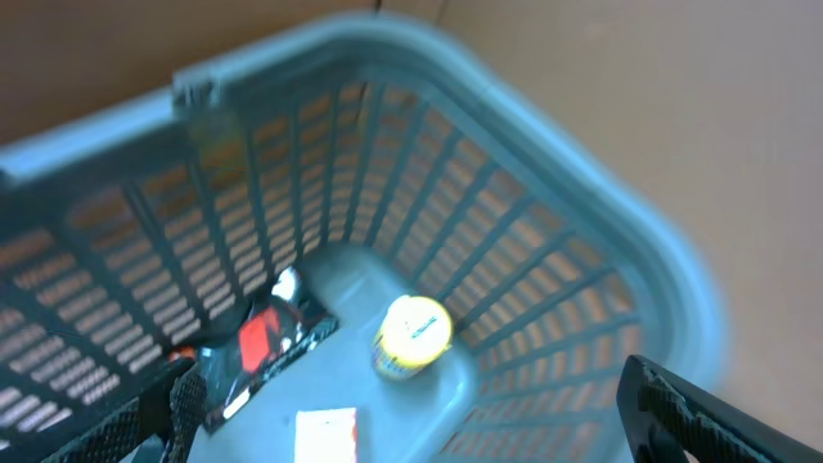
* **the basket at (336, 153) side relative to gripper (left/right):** left
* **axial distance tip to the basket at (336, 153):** 268mm
